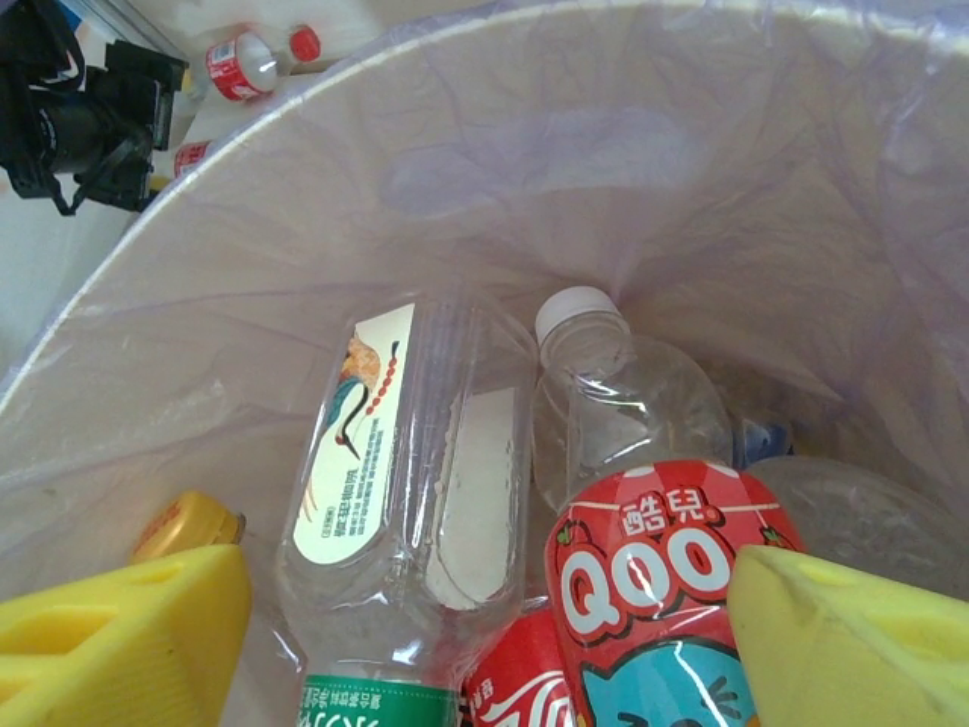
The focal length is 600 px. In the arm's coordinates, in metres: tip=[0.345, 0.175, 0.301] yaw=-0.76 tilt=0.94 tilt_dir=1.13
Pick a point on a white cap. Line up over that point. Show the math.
White cap: pixel (573, 302)
Where the gripper would land: (561, 588)
Error right in the image ≈ -0.005 m, after correcting for the viewing angle (in raw pixels, the point is right of the landing spot)
Error up in the image ≈ 0.095 m
Image right, in the arm's axes = (cos(yaw), sin(yaw)) = (cos(-0.76), sin(-0.76)) = (0.725, -0.689)
Image up, in the arm's axes = (-sin(yaw), cos(yaw)) = (0.689, 0.725)
Move = error right * image right + error up * image up = -0.005 * (0.725, -0.689) + 0.095 * (0.689, 0.725) = (0.062, 0.072) m
New position = tip + move = (0.345, 0.175) + (0.062, 0.072) = (0.407, 0.247) m
Length of the move = sqrt(0.062^2 + 0.072^2) = 0.095 m
Lined up already (within 0.02 m)? 0.095 >= 0.02, so no
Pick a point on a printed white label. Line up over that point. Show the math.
Printed white label: pixel (341, 511)
Where the gripper would land: (561, 588)
Error right in the image ≈ -0.058 m
Error up in the image ≈ 0.019 m
Image right, in the arm's axes = (cos(yaw), sin(yaw)) = (cos(-0.76), sin(-0.76)) = (0.725, -0.689)
Image up, in the arm's axes = (-sin(yaw), cos(yaw)) = (0.689, 0.725)
Move = error right * image right + error up * image up = -0.058 * (0.725, -0.689) + 0.019 * (0.689, 0.725) = (-0.029, 0.054) m
New position = tip + move = (0.345, 0.175) + (-0.029, 0.054) = (0.316, 0.229) m
Length of the move = sqrt((-0.029)^2 + 0.054^2) = 0.061 m
Lined up already (within 0.02 m)? 0.061 >= 0.02, so no
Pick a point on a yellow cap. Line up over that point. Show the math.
Yellow cap: pixel (193, 521)
Where the gripper would land: (561, 588)
Error right in the image ≈ -0.111 m
Error up in the image ≈ 0.019 m
Image right, in the arm's axes = (cos(yaw), sin(yaw)) = (cos(-0.76), sin(-0.76)) = (0.725, -0.689)
Image up, in the arm's axes = (-sin(yaw), cos(yaw)) = (0.689, 0.725)
Move = error right * image right + error up * image up = -0.111 * (0.725, -0.689) + 0.019 * (0.689, 0.725) = (-0.067, 0.090) m
New position = tip + move = (0.345, 0.175) + (-0.067, 0.090) = (0.278, 0.265) m
Length of the move = sqrt((-0.067)^2 + 0.090^2) = 0.112 m
Lined up already (within 0.02 m)? 0.112 >= 0.02, so no
